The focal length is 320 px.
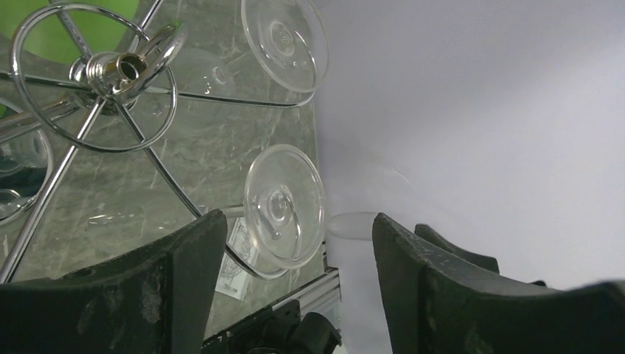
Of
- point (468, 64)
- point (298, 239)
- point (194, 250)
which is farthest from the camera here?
point (468, 64)

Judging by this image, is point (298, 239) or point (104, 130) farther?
point (104, 130)

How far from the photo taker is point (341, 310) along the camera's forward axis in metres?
0.88

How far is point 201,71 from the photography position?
21.33 inches

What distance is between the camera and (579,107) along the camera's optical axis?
0.57 metres

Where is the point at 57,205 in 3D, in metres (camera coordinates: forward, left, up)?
(0.365, 0.295, -0.031)

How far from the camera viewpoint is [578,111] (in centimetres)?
56.7

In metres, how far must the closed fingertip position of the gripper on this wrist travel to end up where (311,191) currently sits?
0.05

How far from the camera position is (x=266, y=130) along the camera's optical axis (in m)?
0.67

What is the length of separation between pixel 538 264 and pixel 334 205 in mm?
466

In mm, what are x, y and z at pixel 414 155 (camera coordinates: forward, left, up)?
(736, -239, 55)

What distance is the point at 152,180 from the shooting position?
0.46 m

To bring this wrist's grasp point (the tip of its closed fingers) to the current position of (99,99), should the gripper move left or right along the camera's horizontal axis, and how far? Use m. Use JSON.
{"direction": "left", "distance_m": 0.073}

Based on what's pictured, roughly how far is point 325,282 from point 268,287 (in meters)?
0.22

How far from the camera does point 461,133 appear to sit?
0.68 metres

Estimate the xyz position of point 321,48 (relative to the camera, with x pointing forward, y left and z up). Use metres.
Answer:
(0.862, -0.028, 0.355)

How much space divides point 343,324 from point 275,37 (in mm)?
858

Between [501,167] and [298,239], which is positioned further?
[501,167]

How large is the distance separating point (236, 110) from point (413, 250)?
1.824 feet

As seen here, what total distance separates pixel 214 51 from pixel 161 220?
1.018 ft

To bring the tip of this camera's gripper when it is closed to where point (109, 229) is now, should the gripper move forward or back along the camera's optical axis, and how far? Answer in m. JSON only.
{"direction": "forward", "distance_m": 0.259}

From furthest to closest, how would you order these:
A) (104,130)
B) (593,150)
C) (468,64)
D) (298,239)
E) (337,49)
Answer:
(337,49)
(468,64)
(593,150)
(104,130)
(298,239)

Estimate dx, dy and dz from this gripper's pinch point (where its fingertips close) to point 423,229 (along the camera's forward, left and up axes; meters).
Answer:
(0.191, -0.126, -0.037)

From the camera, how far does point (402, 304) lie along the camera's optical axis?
10.1cm

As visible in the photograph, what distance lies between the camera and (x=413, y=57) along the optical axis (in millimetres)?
725

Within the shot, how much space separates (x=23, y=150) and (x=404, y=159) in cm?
67.0

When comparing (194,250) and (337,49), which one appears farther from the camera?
(337,49)
